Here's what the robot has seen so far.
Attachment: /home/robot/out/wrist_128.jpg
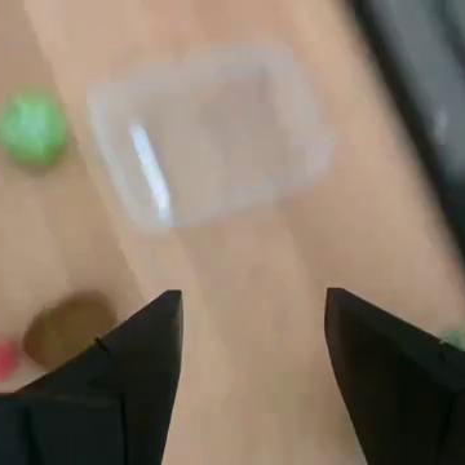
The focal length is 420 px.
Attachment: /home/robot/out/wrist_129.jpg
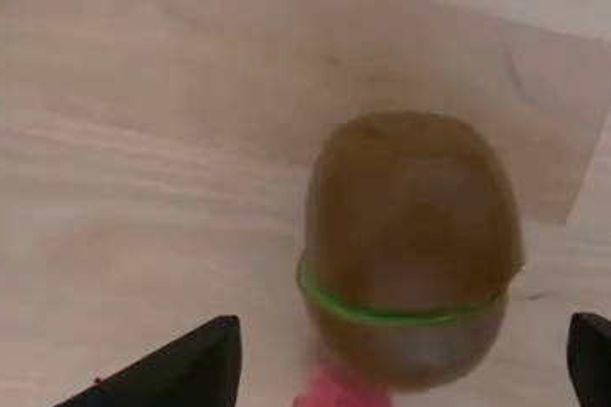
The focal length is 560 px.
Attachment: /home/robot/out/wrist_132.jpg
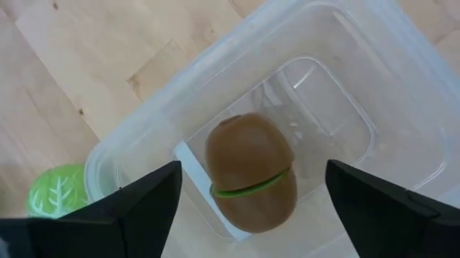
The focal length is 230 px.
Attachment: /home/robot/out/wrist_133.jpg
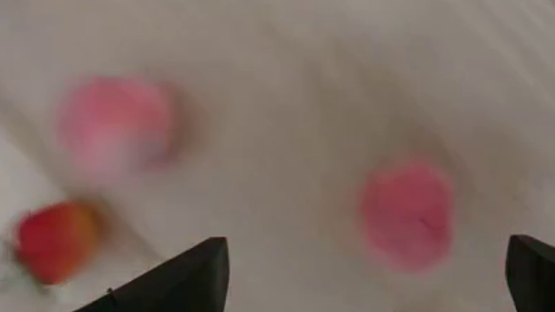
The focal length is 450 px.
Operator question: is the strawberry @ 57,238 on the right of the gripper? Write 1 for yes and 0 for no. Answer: 0
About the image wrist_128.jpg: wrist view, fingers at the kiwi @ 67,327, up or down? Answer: In the gripper's camera frame, the direction toward the kiwi @ 67,327 is down.
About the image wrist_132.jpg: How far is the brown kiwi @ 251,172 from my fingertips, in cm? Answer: From the fingertips, the distance to the brown kiwi @ 251,172 comes to 0.3 cm.
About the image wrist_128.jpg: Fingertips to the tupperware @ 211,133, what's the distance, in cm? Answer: The distance from the fingertips to the tupperware @ 211,133 is 28.2 cm.
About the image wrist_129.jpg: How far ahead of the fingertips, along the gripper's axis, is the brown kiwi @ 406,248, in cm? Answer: The fingertips would come level with the brown kiwi @ 406,248 after a forward move of 0.7 cm.
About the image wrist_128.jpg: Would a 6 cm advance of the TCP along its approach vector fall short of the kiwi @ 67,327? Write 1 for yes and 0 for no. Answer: 1
